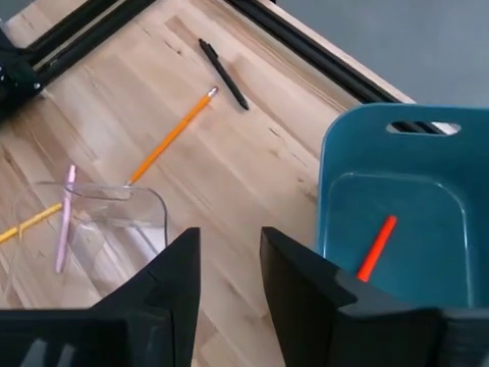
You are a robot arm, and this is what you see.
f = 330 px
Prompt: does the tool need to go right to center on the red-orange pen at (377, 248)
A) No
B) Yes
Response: B

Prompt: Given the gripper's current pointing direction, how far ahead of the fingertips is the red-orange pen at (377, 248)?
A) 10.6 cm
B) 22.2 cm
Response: B

